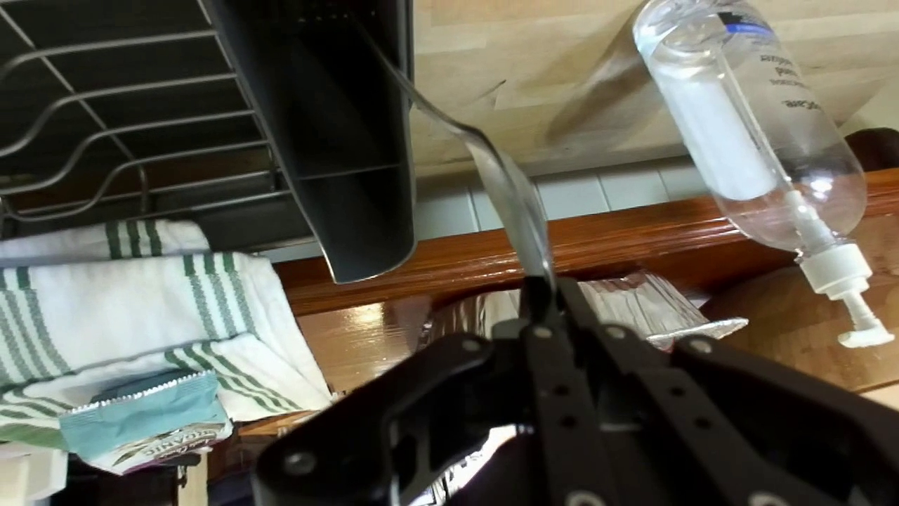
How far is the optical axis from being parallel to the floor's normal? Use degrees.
64 deg
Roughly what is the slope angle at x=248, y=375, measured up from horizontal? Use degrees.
1 deg
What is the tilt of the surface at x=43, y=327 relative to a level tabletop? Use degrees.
37 deg
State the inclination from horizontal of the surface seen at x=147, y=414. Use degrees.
59 deg
